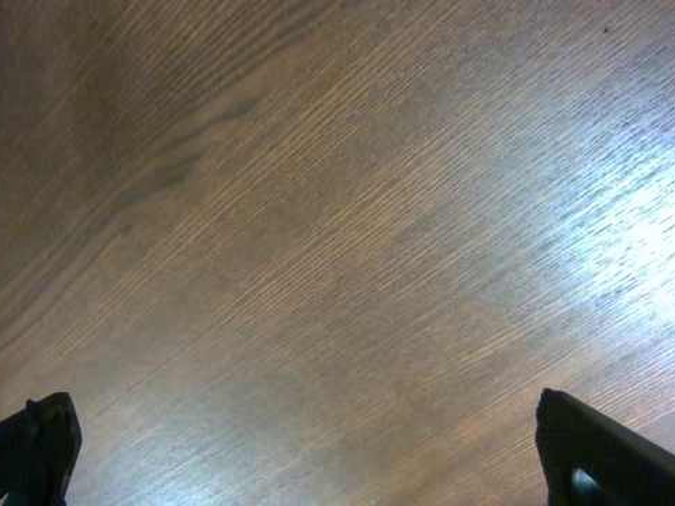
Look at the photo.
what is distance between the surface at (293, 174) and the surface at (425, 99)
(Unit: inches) I'd say 2.9 inches.
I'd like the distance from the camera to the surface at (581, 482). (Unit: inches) About 3.2 inches.
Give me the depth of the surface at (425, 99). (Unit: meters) The depth is 0.220 meters.
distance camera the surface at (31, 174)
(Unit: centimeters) Roughly 23.4 centimeters from the viewpoint.
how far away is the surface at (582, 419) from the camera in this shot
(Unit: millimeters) Maybe 82 millimeters.
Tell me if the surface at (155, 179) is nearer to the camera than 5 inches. No
